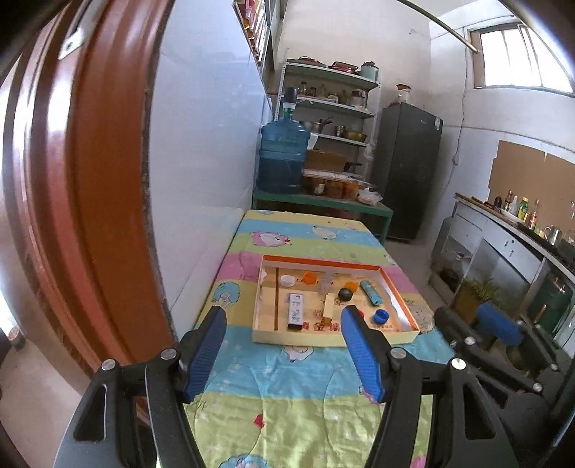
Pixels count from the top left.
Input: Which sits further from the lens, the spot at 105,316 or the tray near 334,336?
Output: the tray near 334,336
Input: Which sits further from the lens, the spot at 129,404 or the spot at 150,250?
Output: the spot at 150,250
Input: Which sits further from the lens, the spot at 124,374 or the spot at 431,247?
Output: the spot at 431,247
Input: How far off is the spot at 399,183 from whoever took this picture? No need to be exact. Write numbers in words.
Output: one hundred ninety-four centimetres
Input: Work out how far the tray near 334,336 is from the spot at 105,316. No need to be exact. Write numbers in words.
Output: thirty centimetres
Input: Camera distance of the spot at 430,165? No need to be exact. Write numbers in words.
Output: one hundred eighty-two centimetres
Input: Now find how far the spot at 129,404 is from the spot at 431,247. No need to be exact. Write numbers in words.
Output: two hundred sixty-five centimetres
